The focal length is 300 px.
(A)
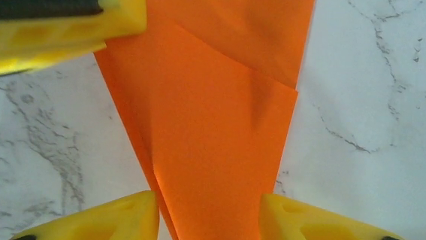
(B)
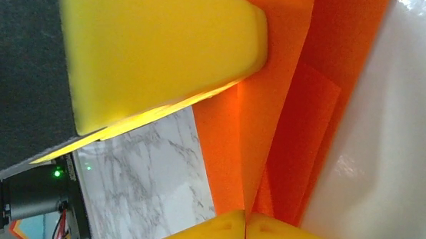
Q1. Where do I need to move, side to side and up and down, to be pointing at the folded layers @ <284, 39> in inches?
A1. Move 0.3 in to the right and 2.3 in up.

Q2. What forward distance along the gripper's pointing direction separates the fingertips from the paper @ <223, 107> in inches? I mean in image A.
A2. 1.4 in.

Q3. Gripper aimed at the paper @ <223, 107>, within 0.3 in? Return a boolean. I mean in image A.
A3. false

